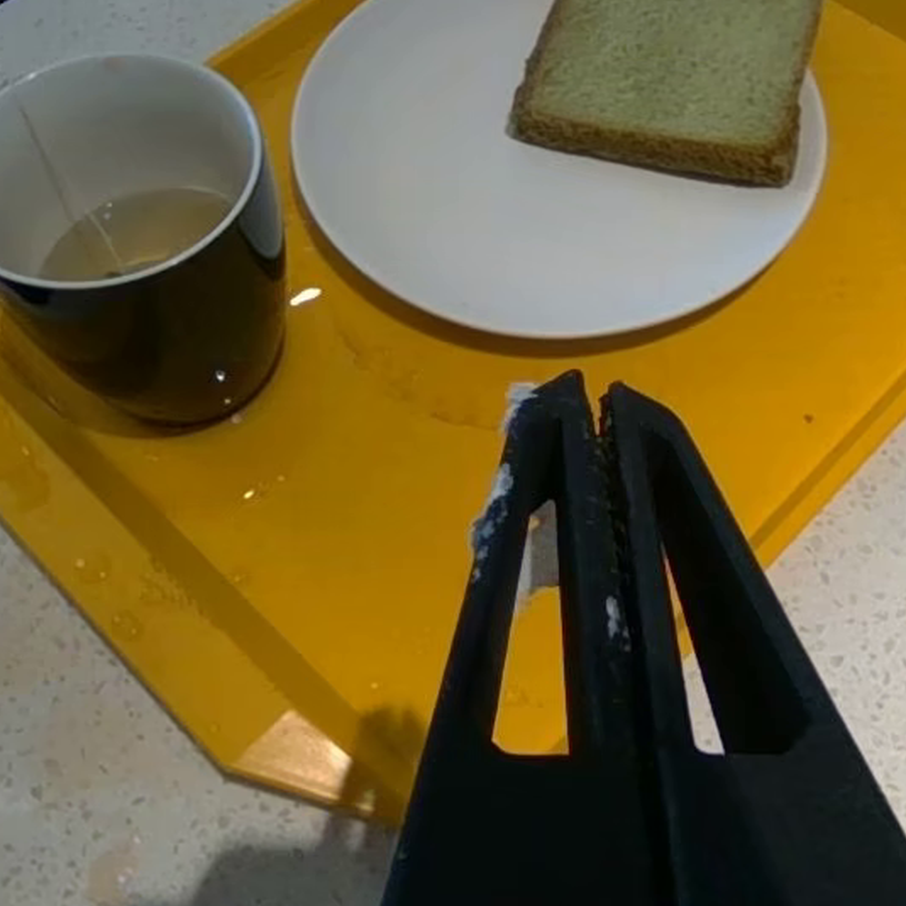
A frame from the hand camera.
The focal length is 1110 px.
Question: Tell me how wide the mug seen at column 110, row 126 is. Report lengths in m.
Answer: about 0.114 m

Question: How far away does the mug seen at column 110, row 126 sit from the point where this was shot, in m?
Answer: about 0.339 m

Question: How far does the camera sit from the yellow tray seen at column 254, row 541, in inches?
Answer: about 14.0 in

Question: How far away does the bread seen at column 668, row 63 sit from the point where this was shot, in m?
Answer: about 0.416 m

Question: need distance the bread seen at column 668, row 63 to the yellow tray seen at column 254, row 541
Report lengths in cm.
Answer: about 23.3 cm

